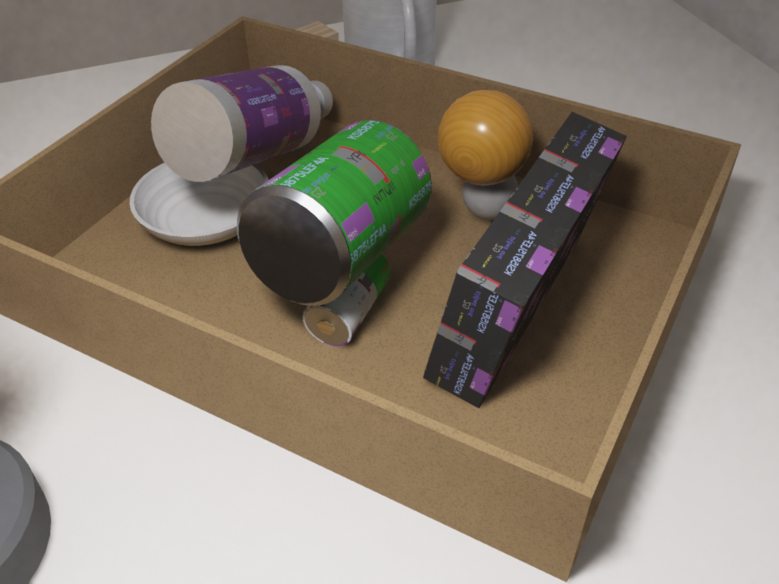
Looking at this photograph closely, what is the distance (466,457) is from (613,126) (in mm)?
296

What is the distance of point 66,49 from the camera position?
101.8 centimetres

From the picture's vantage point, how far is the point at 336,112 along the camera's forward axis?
0.683 meters

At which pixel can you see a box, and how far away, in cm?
[520,259], 42.2 cm

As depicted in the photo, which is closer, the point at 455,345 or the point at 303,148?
the point at 455,345

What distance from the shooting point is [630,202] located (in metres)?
0.597

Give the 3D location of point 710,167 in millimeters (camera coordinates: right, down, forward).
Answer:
(215, -83, 550)

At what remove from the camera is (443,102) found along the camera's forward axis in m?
0.624

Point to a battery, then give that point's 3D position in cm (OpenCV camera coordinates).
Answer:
(347, 307), at (-2.5, 0.9, 49.0)

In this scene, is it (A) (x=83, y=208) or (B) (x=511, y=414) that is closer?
(B) (x=511, y=414)

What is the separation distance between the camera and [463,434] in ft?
1.215

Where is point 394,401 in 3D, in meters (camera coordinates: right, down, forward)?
(0.003, 0.064, 0.475)

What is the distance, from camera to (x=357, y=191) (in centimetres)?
44.8

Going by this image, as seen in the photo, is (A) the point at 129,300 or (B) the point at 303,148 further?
(B) the point at 303,148

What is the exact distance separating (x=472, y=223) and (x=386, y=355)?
141mm

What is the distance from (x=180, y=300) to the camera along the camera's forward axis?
537 mm

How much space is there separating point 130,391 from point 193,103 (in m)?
0.179

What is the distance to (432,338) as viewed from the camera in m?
0.511

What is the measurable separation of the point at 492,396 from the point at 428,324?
0.224 ft
